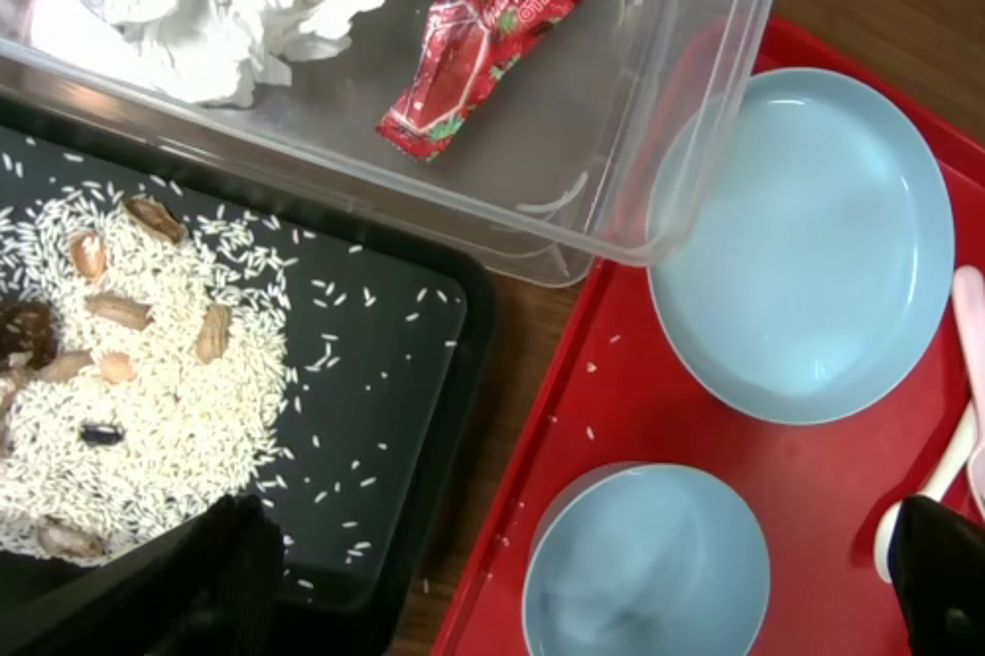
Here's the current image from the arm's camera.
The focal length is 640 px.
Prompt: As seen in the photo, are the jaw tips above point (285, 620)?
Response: Yes

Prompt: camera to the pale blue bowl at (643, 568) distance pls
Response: 0.333 meters

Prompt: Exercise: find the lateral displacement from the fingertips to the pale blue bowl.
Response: Right 0.030 meters

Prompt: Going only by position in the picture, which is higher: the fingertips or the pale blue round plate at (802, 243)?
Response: The pale blue round plate at (802, 243)

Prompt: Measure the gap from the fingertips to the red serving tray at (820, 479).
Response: 0.304 meters

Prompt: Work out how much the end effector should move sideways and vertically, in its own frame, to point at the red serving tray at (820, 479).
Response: Right 0.133 meters and down 0.176 meters

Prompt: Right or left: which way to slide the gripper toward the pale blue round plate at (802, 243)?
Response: Right

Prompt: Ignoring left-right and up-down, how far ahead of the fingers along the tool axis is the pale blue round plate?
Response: 0.258 meters

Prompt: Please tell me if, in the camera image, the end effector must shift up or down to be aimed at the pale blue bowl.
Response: Down

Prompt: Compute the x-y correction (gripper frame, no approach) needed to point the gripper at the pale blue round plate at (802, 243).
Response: Right 0.118 meters and down 0.052 meters

